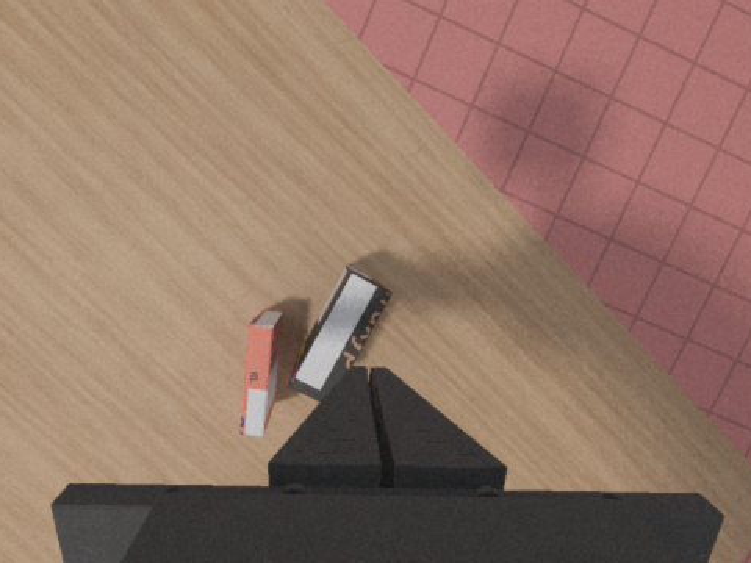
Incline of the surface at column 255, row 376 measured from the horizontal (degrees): 0°
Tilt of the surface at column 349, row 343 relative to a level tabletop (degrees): 0°
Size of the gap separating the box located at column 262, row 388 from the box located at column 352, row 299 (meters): 0.010 meters
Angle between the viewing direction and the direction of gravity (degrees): 9°
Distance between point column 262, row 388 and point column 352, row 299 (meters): 0.062 meters
